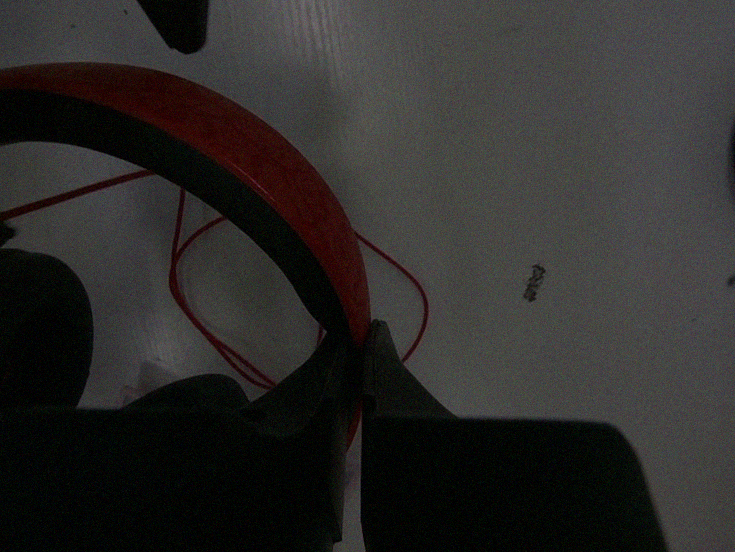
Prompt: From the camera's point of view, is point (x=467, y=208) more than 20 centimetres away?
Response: yes

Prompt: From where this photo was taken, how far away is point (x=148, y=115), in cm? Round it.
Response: 10 centimetres

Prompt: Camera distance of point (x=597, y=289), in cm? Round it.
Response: 34 centimetres

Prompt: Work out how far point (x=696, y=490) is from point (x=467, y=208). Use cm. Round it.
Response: 33 centimetres

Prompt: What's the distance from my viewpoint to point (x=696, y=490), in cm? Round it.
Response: 40 centimetres

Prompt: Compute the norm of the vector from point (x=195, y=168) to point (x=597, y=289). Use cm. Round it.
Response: 32 centimetres

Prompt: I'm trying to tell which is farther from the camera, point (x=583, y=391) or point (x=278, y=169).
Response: point (x=583, y=391)

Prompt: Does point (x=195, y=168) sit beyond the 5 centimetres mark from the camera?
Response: yes

